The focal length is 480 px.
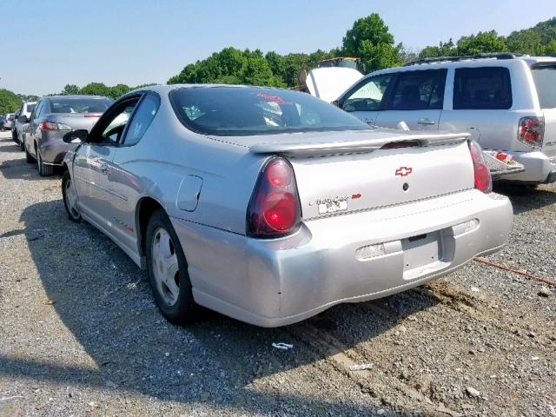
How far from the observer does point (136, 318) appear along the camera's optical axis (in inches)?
130

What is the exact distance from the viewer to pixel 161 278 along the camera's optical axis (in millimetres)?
3248

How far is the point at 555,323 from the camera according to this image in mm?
3037

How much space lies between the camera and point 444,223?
2709 mm

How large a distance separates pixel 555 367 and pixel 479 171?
1.25m

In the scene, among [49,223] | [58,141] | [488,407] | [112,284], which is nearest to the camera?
[488,407]

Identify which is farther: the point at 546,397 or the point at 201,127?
the point at 201,127

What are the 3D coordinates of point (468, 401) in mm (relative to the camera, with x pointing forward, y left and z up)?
(2314, -919, -932)

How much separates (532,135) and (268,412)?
4.72 metres

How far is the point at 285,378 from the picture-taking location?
2.55 m

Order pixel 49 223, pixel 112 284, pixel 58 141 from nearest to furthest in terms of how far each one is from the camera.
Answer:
pixel 112 284, pixel 49 223, pixel 58 141

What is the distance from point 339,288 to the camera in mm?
2385

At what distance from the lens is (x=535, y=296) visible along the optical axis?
3422mm

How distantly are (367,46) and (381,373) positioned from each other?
6679 cm

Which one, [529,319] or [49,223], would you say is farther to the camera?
[49,223]

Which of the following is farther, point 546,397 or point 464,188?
point 464,188

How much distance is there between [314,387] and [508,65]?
4.98 m

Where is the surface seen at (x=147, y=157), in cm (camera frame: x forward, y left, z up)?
(330, 90, 35)

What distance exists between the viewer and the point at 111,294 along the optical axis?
370 centimetres

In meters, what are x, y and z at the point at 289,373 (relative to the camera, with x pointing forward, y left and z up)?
(2.59, -0.06, -0.89)

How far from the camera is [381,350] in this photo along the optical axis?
2785 mm

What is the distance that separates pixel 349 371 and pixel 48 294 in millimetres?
2485

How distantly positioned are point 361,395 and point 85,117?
793 cm
